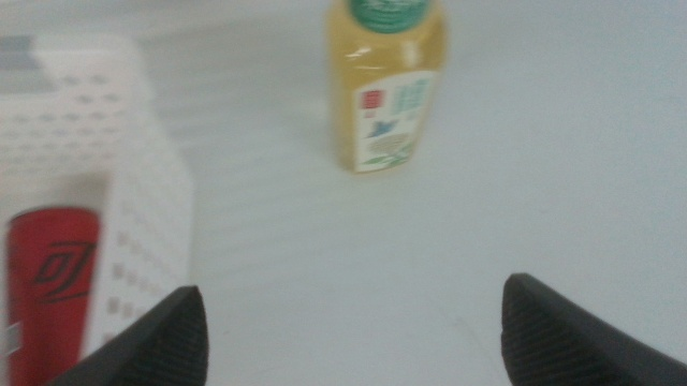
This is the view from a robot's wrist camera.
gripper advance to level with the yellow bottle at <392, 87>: 6 inches.
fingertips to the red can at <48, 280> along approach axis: 5 inches.
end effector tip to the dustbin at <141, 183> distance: 7 inches.
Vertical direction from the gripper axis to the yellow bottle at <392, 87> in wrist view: Up.
